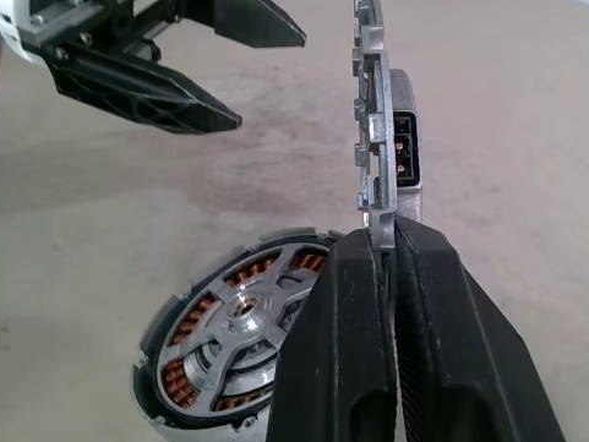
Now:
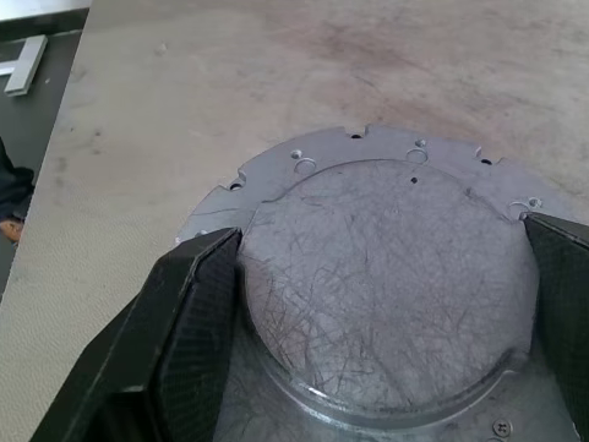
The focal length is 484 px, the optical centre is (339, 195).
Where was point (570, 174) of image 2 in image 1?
hidden
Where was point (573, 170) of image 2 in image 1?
hidden
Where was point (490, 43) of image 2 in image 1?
[346, 198]
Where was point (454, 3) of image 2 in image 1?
[317, 169]
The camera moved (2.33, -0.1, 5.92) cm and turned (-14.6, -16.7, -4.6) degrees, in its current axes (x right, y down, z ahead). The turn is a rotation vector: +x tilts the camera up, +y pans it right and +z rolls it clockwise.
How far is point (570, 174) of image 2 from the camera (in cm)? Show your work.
Same point in image 1: hidden, so can't triangulate
Depth by eye: about 15.2 cm
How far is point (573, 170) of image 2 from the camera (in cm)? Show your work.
Same point in image 1: hidden, so can't triangulate
Depth by eye: about 15.3 cm
